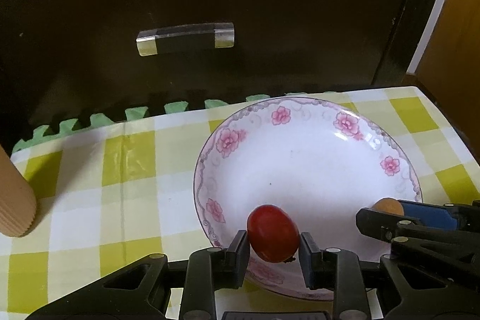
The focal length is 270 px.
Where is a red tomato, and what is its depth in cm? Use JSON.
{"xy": [273, 237], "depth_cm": 14.2}
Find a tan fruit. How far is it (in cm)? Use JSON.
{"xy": [386, 204], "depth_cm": 17.7}
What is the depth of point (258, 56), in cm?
25.6
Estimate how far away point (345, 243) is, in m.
0.199
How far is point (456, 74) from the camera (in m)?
0.632
